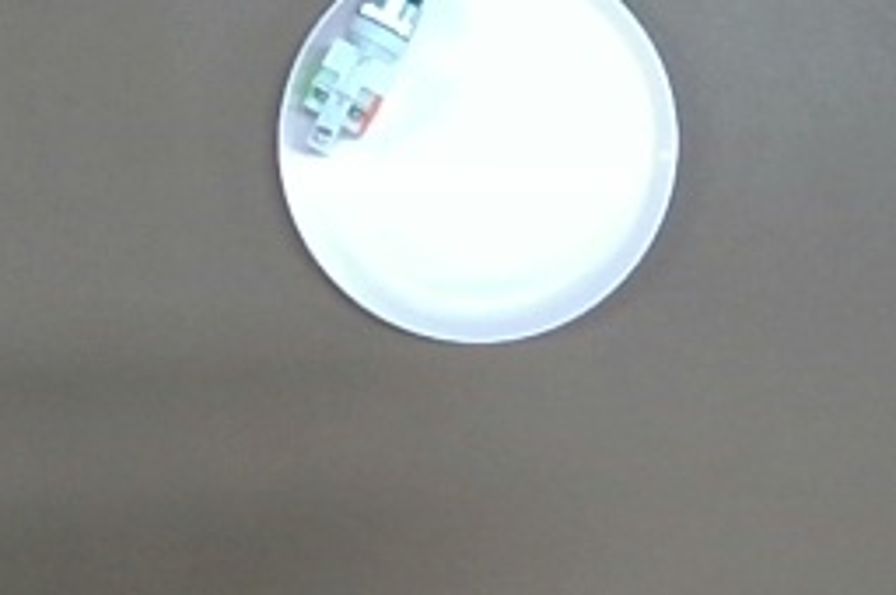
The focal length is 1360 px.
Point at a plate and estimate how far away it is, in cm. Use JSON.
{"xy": [498, 194], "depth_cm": 64.4}
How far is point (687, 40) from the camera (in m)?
0.642
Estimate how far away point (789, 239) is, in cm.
65.1
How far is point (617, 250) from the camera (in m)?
0.642
